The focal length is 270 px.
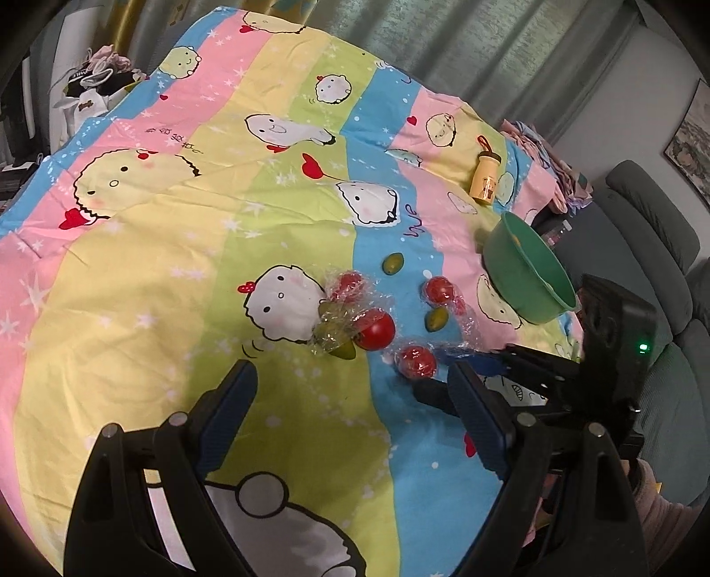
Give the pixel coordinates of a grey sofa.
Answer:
(665,248)

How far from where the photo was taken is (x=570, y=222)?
0.73m

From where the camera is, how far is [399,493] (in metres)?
0.14

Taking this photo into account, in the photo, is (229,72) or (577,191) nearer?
(229,72)

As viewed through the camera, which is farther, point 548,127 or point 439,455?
point 548,127

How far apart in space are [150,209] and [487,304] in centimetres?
38.2

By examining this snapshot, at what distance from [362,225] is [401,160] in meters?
0.33

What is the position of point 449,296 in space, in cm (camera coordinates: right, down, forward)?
(9.6, 0.7, 26.8)

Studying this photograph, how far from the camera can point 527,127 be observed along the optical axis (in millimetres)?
712

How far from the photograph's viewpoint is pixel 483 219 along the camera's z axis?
54.9 cm

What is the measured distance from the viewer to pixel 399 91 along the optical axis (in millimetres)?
506

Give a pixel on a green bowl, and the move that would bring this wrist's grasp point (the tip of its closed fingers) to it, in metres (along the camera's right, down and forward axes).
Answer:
(528,270), offset (0.235, -0.061, 0.188)

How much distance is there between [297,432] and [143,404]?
9.2 cm

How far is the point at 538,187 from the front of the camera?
700 millimetres

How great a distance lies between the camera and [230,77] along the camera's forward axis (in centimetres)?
37.3

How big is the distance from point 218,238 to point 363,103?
1.595ft

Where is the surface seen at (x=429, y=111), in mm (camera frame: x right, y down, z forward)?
(178, -432, 540)

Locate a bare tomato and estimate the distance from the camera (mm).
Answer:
[375,332], 197 mm

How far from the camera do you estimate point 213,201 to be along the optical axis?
0.21 metres

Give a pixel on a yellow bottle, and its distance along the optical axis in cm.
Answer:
(486,175), 60.0 cm

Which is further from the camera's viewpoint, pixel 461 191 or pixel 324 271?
pixel 461 191
